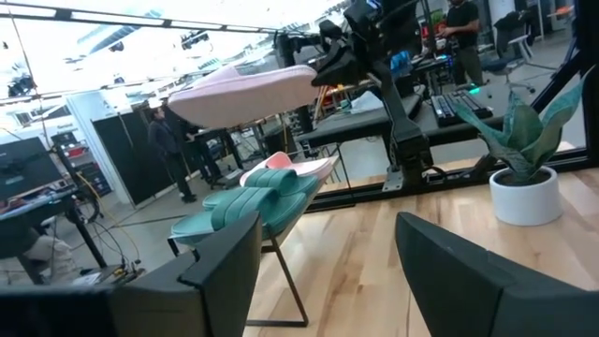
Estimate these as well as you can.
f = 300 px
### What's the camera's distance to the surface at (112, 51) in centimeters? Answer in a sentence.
The photo places the surface at (112, 51) at a depth of 437.2 cm.

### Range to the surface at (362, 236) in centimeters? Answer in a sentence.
The photo places the surface at (362, 236) at a depth of 66.1 cm.

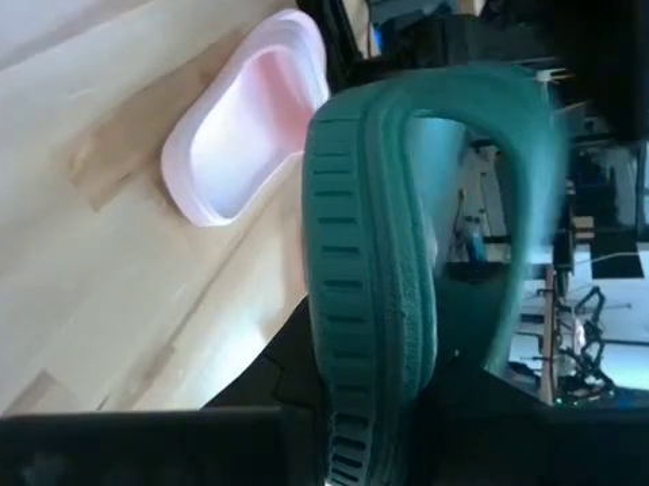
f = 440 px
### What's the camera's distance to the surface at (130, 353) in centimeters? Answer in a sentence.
The photo places the surface at (130, 353) at a depth of 27.9 cm.

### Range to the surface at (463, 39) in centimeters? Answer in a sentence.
The photo places the surface at (463, 39) at a depth of 44.0 cm.

